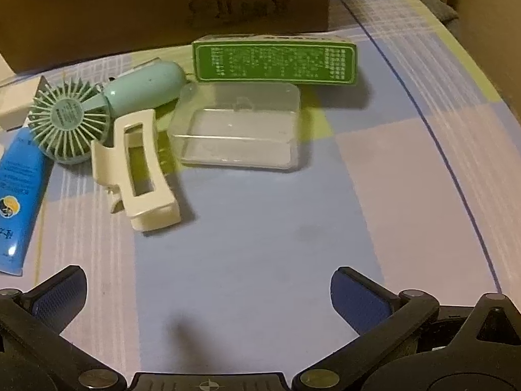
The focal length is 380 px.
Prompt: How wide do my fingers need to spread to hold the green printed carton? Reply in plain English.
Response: 1.3 inches or so.

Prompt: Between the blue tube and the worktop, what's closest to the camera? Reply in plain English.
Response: That's the worktop.

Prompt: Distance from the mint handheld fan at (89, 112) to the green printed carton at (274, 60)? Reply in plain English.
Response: Straight line: 5.4 inches.

